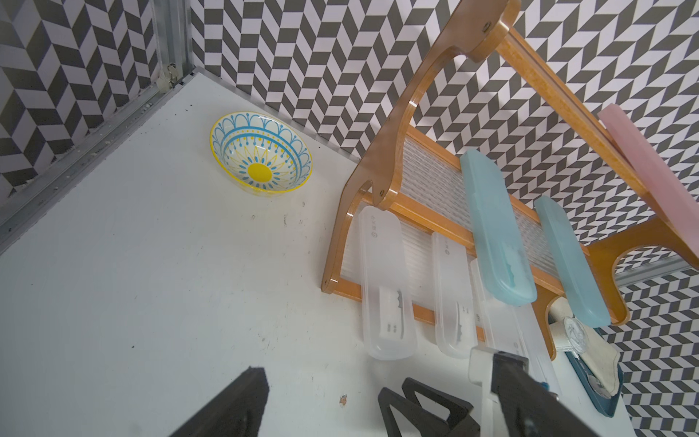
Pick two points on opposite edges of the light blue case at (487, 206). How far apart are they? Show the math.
Real size ~ 21.5 cm
Endpoints: (472, 150), (514, 305)
Size in the image = sqrt((514 - 472)**2 + (305 - 150)**2) = 161 px
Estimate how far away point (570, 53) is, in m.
0.357
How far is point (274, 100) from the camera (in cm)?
44.7
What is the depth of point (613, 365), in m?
0.637
